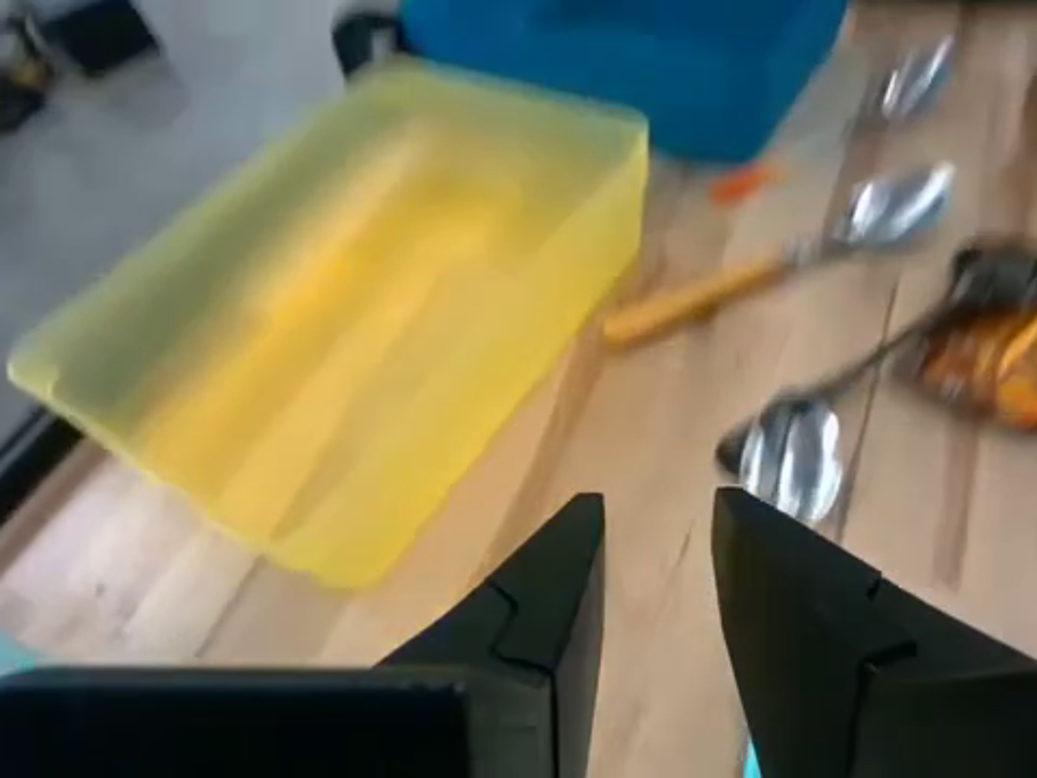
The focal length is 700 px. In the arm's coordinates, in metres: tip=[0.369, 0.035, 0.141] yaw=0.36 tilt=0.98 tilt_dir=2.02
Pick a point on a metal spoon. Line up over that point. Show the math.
Metal spoon: at (897, 204)
Spot straight below the gripper: (687, 723)
Error right in the picture: about 0.124 m
Error up in the picture: about 0.235 m
Picture right, in the arm's axes = (cos(yaw), sin(yaw)) = (cos(0.36), sin(0.36)) = (0.936, 0.352)
Picture up, in the arm's axes = (-sin(yaw), cos(yaw)) = (-0.352, 0.936)
Move = error right * picture right + error up * picture up = 0.124 * (0.936, 0.352) + 0.235 * (-0.352, 0.936) = (0.033, 0.264) m
Goal = tip + move = (0.369, 0.035) + (0.033, 0.264) = (0.402, 0.299) m
Length of the move = sqrt(0.033^2 + 0.264^2) = 0.266 m
Lined up before moving (within 0.02 m)? 0.266 >= 0.02, so no
